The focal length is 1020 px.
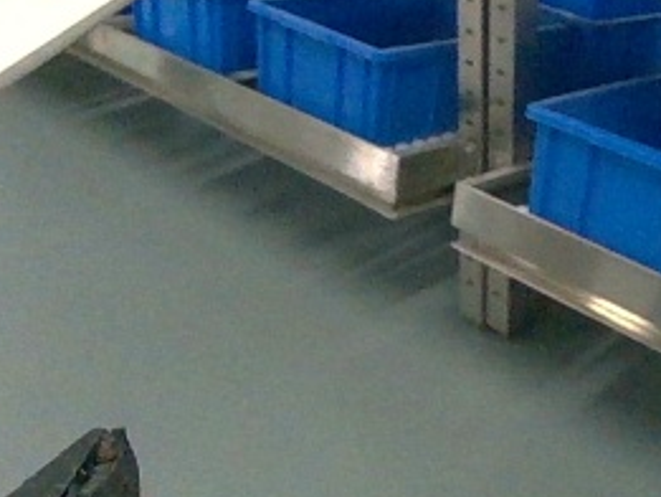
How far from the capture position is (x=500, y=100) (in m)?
1.523

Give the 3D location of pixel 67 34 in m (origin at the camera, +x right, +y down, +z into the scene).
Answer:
(-0.083, -0.068, 0.337)

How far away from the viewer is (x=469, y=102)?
61.80 inches

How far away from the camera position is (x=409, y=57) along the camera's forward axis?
158.1 centimetres

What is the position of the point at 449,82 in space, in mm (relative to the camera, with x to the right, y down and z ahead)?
(194, -269, 1641)

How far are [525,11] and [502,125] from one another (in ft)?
0.592

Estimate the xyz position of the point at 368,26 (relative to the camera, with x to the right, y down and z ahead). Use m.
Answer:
(0.075, -0.428, 1.964)

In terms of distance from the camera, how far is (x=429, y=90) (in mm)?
1625

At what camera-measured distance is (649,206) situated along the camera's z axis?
1219 millimetres

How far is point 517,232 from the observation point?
1.393 m

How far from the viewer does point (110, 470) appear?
9.7cm

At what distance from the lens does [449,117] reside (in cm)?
167.0

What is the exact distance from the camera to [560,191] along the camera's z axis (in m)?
1.335
